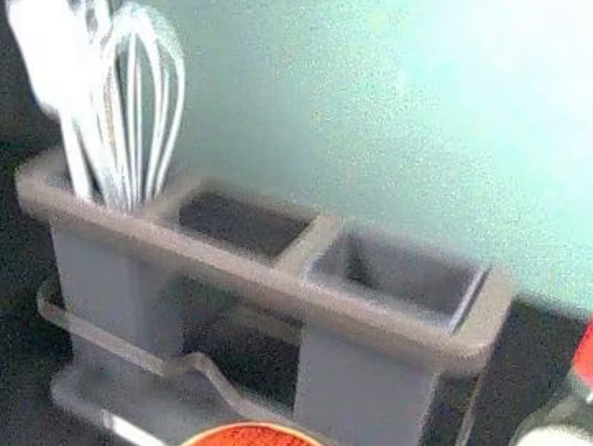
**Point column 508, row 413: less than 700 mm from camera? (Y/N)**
Y.

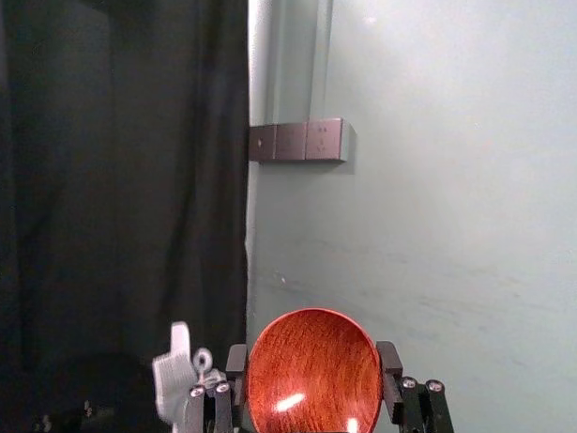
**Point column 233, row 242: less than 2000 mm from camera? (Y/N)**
Y.

